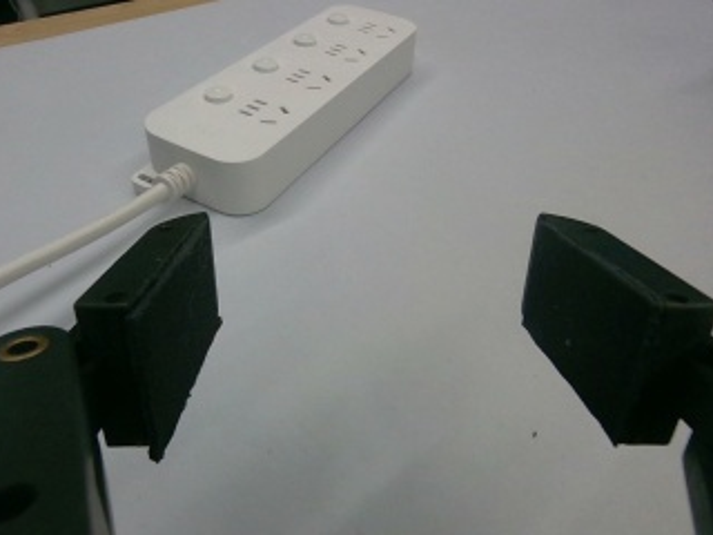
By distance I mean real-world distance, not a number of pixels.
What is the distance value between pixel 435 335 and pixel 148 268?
134 millimetres

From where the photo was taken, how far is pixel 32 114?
287 mm

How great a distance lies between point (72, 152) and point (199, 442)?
0.634 feet

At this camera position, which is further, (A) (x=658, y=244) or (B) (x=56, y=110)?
(B) (x=56, y=110)

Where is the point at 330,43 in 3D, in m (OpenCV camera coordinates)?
(-0.016, -0.141, 0.304)

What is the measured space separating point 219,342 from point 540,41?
1.217 feet

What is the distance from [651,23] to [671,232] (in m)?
0.31

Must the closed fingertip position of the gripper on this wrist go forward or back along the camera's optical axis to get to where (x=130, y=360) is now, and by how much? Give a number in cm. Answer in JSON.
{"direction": "back", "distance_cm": 3.5}

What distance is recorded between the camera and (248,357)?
181 millimetres

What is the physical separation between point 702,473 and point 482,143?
9.74 inches

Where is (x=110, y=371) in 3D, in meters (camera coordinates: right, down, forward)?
(-0.038, 0.016, 0.074)

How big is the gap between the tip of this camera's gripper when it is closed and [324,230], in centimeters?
12.6

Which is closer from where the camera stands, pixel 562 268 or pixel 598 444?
pixel 562 268

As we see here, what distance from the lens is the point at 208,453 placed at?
15.5 centimetres

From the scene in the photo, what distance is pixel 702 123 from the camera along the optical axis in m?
0.33

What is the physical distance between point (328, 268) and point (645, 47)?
1.199ft

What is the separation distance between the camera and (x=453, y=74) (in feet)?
1.16

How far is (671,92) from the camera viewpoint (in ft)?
1.17

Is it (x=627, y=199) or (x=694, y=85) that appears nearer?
(x=627, y=199)

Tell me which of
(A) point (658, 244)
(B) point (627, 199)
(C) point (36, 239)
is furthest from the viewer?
(B) point (627, 199)

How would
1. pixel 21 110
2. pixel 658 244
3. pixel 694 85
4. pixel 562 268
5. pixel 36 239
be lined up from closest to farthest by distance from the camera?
pixel 562 268
pixel 36 239
pixel 658 244
pixel 21 110
pixel 694 85

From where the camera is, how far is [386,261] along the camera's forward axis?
22.0 cm

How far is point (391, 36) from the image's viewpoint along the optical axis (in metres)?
0.32

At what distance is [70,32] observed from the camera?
0.40m

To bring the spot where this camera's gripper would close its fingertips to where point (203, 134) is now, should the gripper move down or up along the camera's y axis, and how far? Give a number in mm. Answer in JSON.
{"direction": "up", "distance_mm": 58}

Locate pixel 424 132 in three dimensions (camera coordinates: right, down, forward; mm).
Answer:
(41, -82, 297)

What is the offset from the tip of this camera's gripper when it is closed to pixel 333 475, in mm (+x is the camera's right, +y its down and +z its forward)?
(-8, 71, 46)
